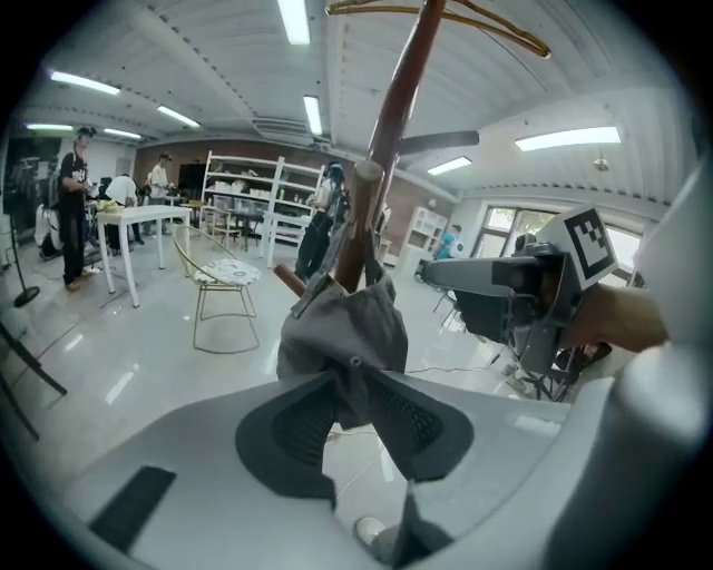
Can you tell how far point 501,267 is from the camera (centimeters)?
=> 11 centimeters, roughly.
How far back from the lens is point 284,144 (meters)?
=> Roughly 3.34 meters from the viewpoint.
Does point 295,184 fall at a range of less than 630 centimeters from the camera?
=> Yes.
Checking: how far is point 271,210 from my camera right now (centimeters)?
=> I'd estimate 358 centimeters.
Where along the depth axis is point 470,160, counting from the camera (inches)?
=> Maybe 82 inches.
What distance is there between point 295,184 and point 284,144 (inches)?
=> They're about 51 inches apart.
